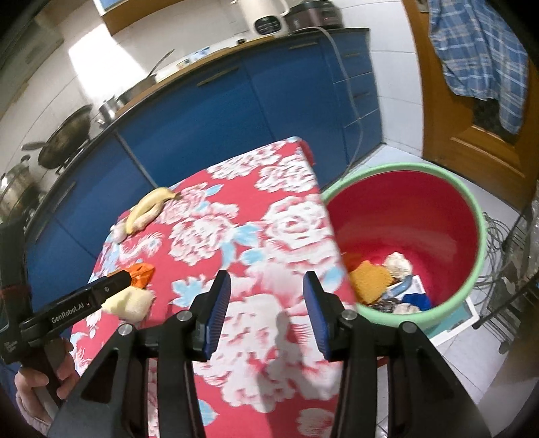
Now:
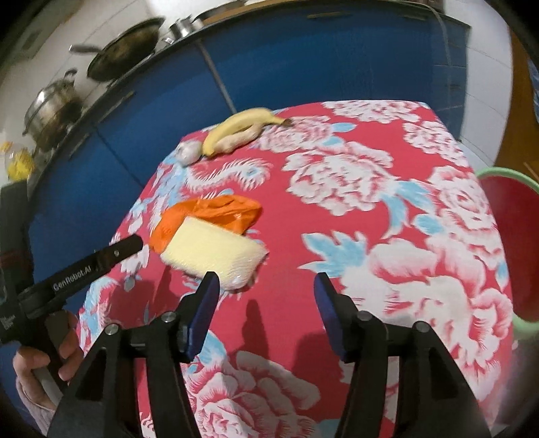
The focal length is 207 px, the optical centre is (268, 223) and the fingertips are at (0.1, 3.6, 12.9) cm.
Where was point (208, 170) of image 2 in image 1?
[131, 245]
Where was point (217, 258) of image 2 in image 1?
[129, 306]
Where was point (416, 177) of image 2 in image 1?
[252, 219]
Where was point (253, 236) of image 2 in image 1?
[150, 288]
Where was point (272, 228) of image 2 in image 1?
[158, 281]
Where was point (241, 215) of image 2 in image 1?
[139, 276]
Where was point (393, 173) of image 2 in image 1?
[235, 221]
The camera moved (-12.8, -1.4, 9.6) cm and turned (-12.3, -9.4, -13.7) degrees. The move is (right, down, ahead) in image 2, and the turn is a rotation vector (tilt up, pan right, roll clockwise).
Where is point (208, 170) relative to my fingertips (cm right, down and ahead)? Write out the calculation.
Match in image 1: (131, 245)
Lens distortion: too large to triangulate
Estimated depth ≈ 31.6 cm
Right of the camera ≈ -9.7 cm
Down from the camera ≈ -8.4 cm
From the fingertips = (right, down, depth) − fingertips = (-9.7, -8.4, 31.6) − (0.1, 3.6, 12.9) = (-9.8, -12.0, 18.7) cm
Is that point where the fingertips would close? no
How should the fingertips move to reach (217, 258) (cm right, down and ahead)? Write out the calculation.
Match in image 1: (129, 306)
Lens distortion: too large to triangulate
Estimated depth ≈ 16.6 cm
Right of the camera = (x − centre x) × depth / focal length = (217 − 268) × 16.6 / 207 = -4.1 cm
Down from the camera = (y − centre y) × depth / focal length = (258 − 223) × 16.6 / 207 = 2.8 cm
From the fingertips = (right, down, depth) − fingertips = (-4.1, 2.8, 16.6) − (0.1, 3.6, 12.9) = (-4.2, -0.8, 3.7) cm
Is that point where the fingertips would close? no
